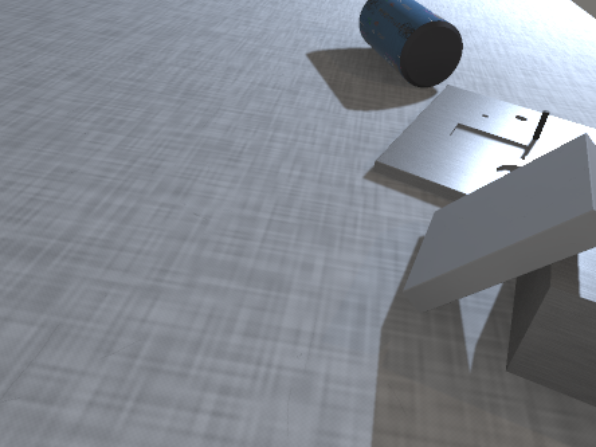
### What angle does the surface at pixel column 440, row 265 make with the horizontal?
About 51 degrees.

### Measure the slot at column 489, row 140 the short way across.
About 2.8cm.

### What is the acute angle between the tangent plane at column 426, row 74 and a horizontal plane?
About 90 degrees.

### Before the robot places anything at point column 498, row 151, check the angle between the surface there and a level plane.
About 7 degrees.

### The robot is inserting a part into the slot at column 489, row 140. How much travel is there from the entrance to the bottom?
About 0.3cm.

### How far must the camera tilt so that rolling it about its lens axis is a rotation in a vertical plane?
About 38 degrees.

